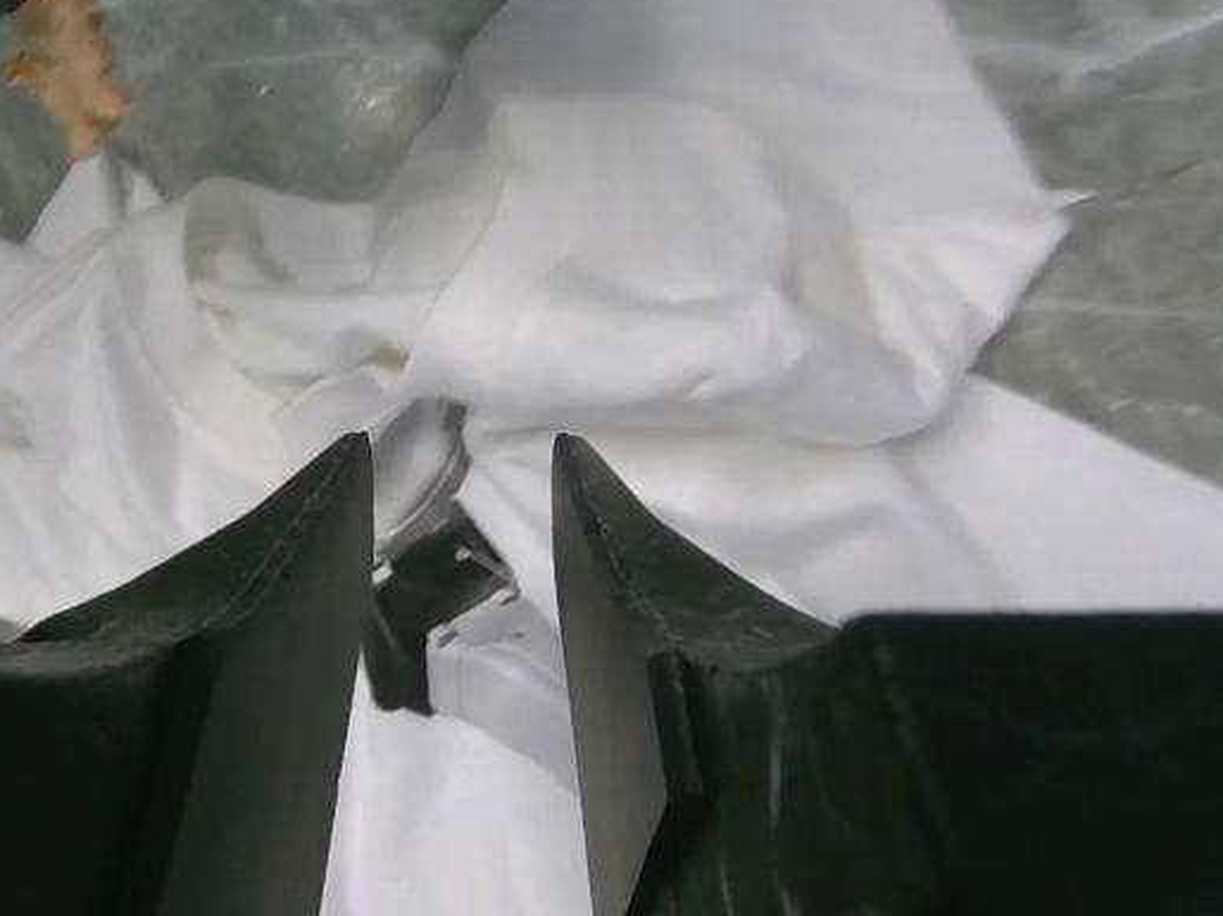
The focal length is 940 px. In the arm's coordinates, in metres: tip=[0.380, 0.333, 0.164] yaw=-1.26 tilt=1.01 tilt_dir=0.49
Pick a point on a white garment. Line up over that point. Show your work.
White garment: pixel (715, 224)
Spot straight below the gripper: (604, 449)
Error right in the picture ≈ 0.038 m
Error up in the picture ≈ 0.052 m
Picture right, in the arm's axes = (cos(yaw), sin(yaw)) = (cos(-1.26), sin(-1.26)) = (0.306, -0.952)
Picture up, in the arm's axes = (-sin(yaw), cos(yaw)) = (0.952, 0.306)
Move = error right * picture right + error up * picture up = 0.038 * (0.306, -0.952) + 0.052 * (0.952, 0.306) = (0.061, -0.020) m
New position = tip + move = (0.380, 0.333) + (0.061, -0.020) = (0.441, 0.313) m
Distance to move = sqrt(0.061^2 + (-0.020)^2) = 0.064 m
Lined up already (within 0.02 m)? 0.064 >= 0.02, so no
